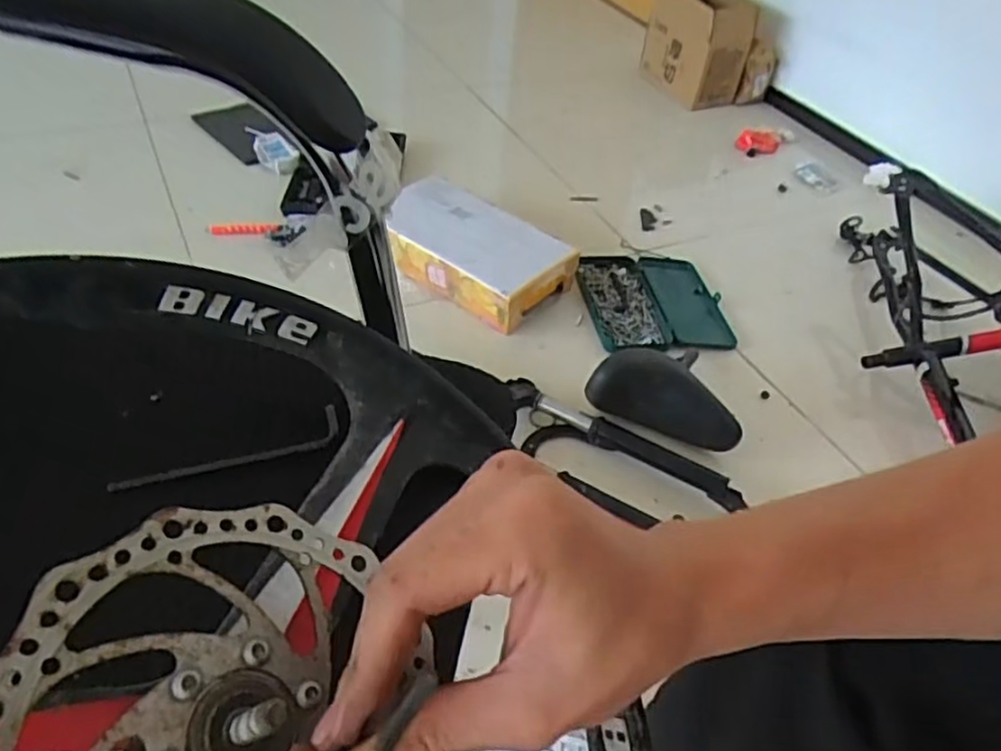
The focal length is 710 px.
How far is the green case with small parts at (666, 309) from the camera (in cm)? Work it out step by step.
Edges: (580, 258), (736, 346)
Real size ≈ 32.0 cm
Size in the image = √((736 − 580)² + (346 − 258)²) = 179 px
Distance = focal length × real size ÷ size in the image = 710 × 32.0 ÷ 179 = 126.9 cm
